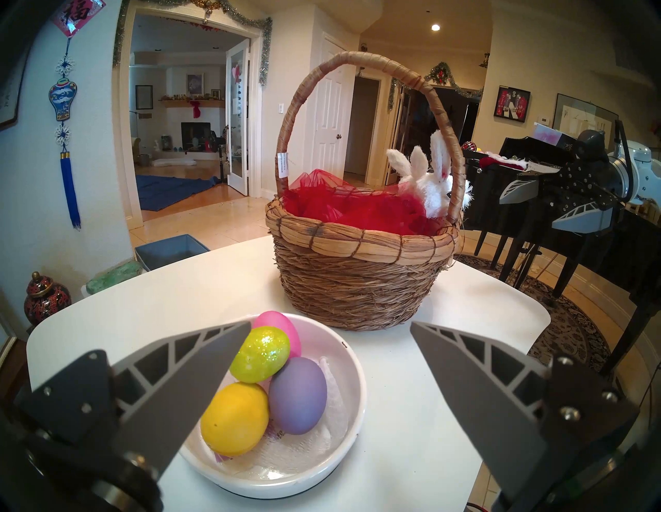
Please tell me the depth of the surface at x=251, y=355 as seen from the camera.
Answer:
About 15.6 cm.
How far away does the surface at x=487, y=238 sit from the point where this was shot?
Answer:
About 267.0 cm.
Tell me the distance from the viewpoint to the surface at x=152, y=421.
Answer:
About 5.4 cm.
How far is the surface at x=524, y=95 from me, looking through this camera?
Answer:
About 207.4 cm.
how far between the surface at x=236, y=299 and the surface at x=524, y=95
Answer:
About 316.9 cm.
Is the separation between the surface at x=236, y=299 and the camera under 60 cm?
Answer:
Yes.
